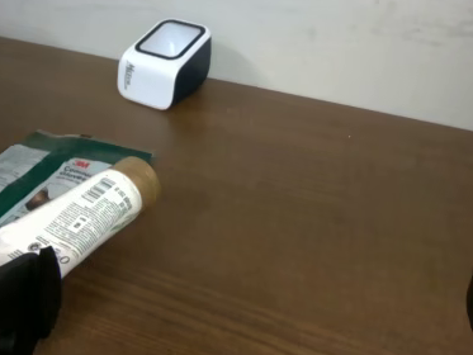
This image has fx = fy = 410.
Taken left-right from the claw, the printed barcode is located 121 mm left.
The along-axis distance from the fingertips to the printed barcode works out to 205 mm.
